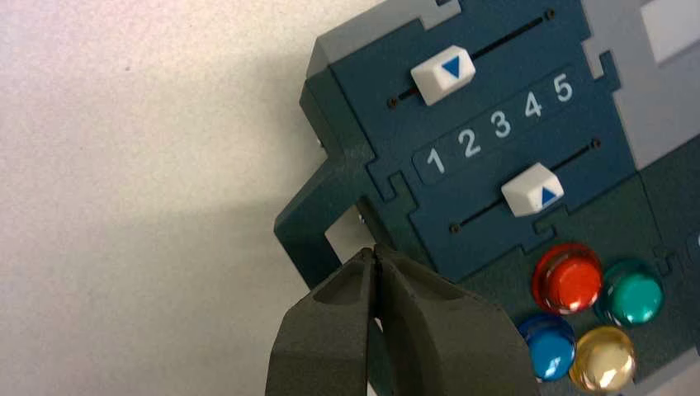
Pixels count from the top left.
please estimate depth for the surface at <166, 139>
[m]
0.201m, roughly.

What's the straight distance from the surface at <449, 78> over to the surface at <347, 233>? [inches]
Straight line: 5.1in.

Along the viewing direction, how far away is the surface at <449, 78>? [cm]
Somewhere near 12.1cm.

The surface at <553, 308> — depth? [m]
Estimated at 0.150m.

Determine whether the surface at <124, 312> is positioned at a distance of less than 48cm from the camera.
Yes.

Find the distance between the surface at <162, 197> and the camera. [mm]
It's about 205mm away.

